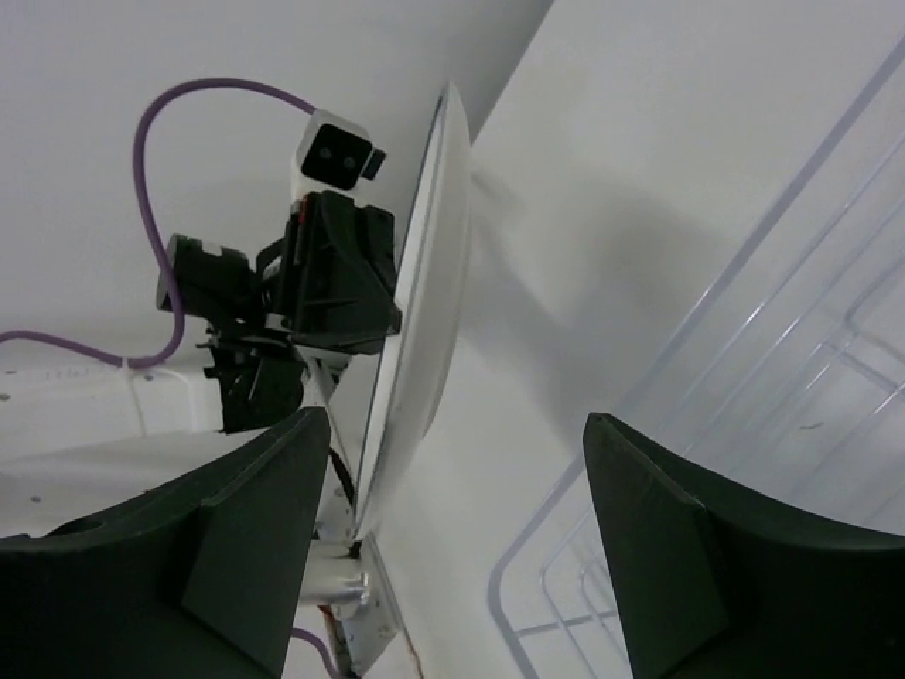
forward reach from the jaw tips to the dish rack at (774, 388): 11.1 cm.
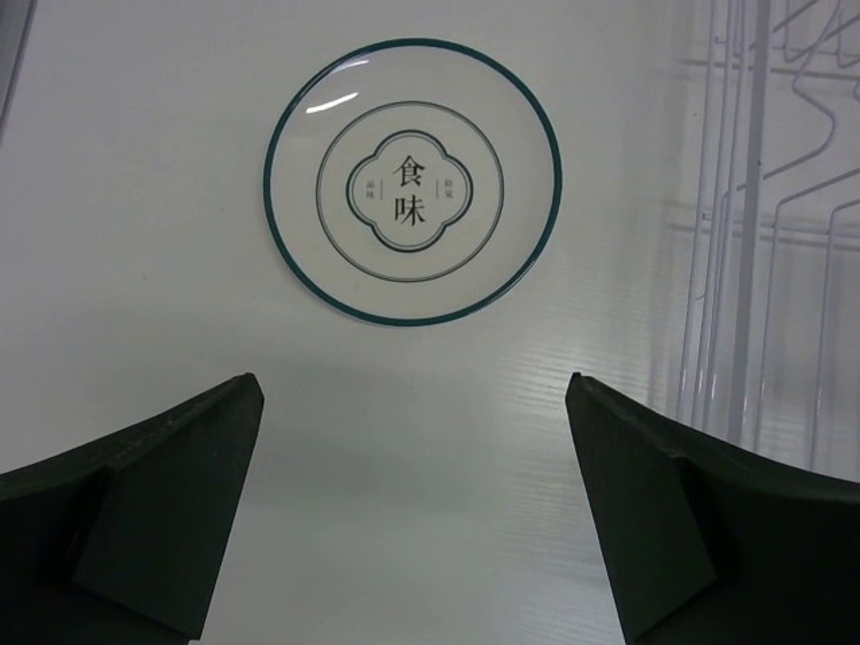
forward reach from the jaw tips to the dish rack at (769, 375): 9.3 cm.
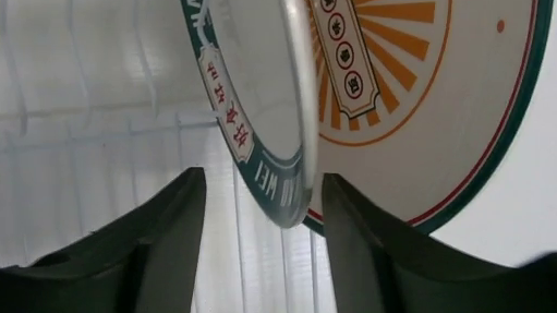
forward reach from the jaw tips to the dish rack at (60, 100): 9.3 cm.
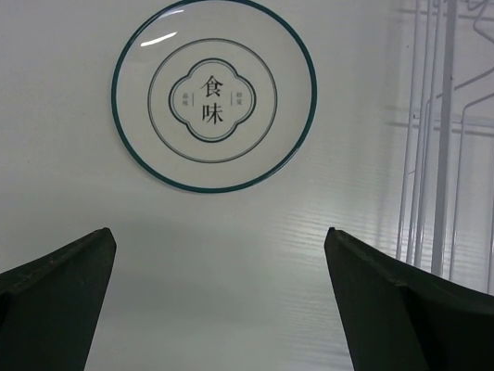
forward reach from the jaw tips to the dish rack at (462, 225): 9.7 cm.
